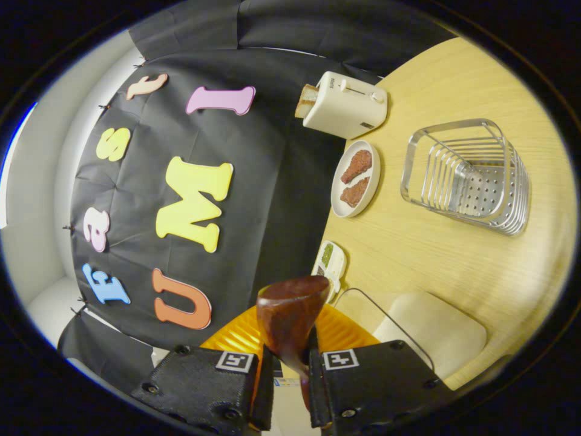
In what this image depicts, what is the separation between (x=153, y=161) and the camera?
0.648 meters

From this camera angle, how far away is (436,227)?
209 mm

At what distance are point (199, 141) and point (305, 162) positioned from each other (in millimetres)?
422

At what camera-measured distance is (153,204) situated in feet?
2.171

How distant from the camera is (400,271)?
25.5 cm

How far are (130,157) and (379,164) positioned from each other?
988 mm

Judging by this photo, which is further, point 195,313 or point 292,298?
point 195,313

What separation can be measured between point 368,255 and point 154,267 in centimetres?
81.0

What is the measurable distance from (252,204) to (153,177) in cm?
46.6

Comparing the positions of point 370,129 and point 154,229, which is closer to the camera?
point 370,129

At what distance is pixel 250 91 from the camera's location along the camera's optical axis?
0.605m

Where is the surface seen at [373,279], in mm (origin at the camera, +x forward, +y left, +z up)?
(320, -154, -127)

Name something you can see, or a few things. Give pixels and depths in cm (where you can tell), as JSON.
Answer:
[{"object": "white plate", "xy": [356, 179]}, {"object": "wooden spoon", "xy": [288, 318], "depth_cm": 6.9}, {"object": "chopstick holder", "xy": [466, 175]}, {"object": "pale wood-grain worktop", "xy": [442, 266], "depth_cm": 17.8}, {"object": "clear glass dish", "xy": [413, 330]}, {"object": "cream toaster", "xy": [344, 105], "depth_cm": 31.7}]

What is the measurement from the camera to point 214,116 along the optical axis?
629 millimetres

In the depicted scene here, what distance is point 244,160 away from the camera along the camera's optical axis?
0.652 metres

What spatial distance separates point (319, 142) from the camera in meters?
0.654

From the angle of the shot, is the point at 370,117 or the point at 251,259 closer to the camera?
the point at 370,117

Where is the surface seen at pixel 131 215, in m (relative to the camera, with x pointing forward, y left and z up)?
(0.651, 0.707, 0.016)
